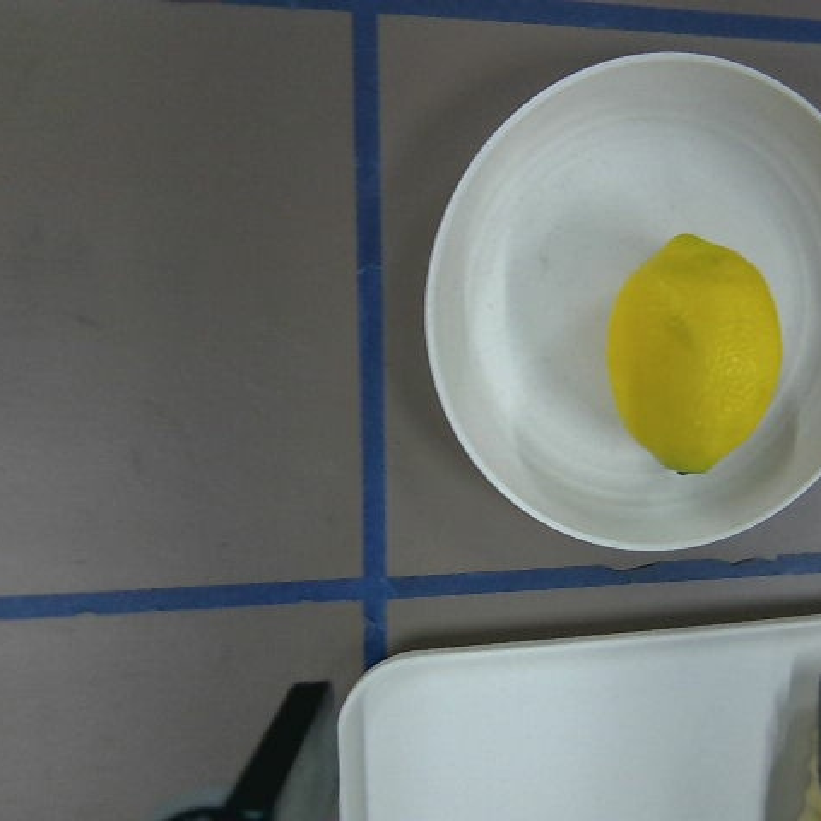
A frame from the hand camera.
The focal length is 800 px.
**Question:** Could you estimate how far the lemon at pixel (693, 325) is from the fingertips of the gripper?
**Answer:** 159 mm

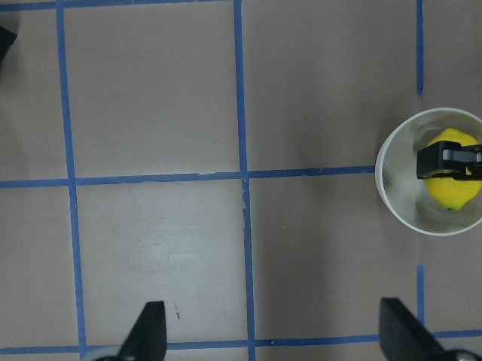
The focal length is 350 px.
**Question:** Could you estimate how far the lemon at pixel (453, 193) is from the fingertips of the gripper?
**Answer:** 352 mm

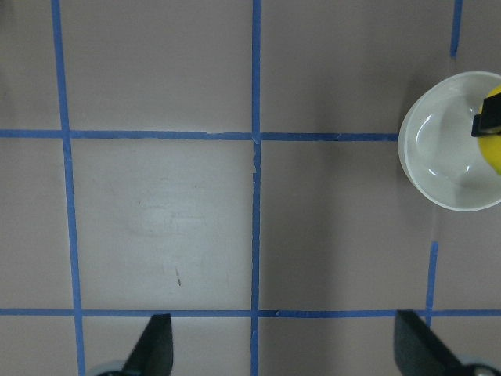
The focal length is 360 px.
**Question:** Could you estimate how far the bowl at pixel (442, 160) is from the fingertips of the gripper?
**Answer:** 393 mm

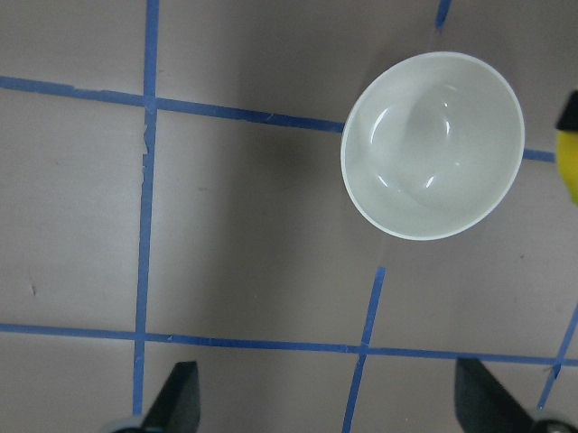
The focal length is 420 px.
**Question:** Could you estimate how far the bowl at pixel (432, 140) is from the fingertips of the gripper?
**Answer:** 297 mm

